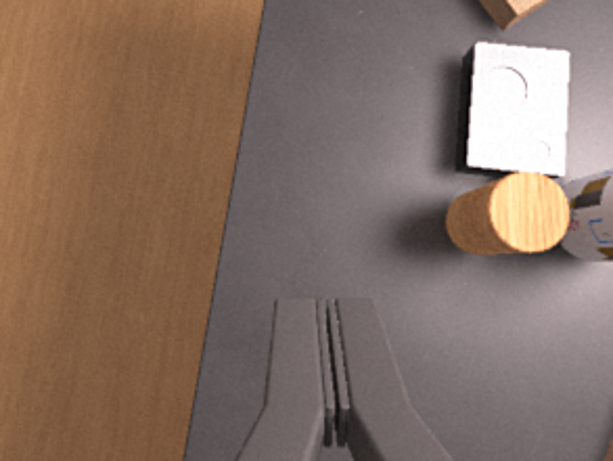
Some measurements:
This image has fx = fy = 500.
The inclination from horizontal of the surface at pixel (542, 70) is 0 deg.
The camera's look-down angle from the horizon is 85 deg.
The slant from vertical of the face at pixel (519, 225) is 90 deg.
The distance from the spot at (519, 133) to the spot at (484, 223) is 4 in.
